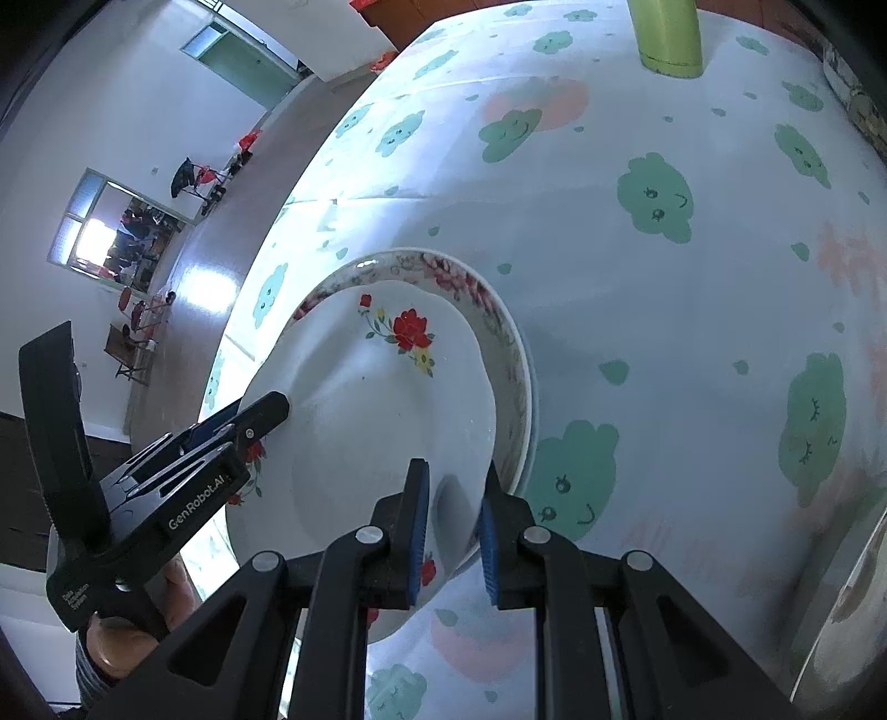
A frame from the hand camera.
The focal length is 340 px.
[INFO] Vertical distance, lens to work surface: 157 millimetres
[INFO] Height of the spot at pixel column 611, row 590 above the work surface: 75 millimetres
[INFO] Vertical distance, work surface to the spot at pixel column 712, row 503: 0 millimetres
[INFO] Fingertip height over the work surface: 37 millimetres
